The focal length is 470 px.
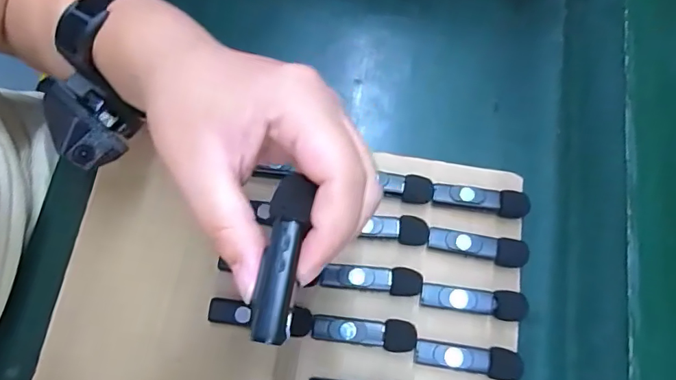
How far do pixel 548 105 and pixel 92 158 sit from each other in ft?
1.032

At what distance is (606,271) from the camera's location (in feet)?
1.095

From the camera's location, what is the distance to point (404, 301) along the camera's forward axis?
0.999 ft

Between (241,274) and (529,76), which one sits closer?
(241,274)

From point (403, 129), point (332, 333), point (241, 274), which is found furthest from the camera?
point (403, 129)

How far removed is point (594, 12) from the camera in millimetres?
393

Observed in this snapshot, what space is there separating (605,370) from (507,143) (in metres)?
0.167

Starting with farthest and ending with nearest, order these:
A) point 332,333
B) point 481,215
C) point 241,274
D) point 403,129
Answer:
point 403,129
point 481,215
point 332,333
point 241,274

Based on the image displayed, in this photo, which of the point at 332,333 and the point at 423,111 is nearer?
the point at 332,333

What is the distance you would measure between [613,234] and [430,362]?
17.0 centimetres

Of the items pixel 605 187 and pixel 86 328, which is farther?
pixel 605 187

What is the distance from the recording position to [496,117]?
14.04 inches

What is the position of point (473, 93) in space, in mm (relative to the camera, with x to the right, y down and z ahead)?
(106, -75, 365)

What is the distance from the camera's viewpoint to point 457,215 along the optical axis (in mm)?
327

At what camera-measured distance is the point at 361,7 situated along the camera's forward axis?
40.0 centimetres

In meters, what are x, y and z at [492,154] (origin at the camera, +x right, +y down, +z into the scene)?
(0.113, -0.026, 0.343)

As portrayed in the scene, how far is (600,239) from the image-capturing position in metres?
0.339

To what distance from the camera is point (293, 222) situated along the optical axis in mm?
174

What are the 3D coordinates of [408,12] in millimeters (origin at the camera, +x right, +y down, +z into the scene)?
(59, -150, 393)

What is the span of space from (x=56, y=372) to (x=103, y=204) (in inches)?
4.23

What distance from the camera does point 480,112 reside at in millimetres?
359

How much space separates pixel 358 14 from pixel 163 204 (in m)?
0.225

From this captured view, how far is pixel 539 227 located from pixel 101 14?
1.001ft
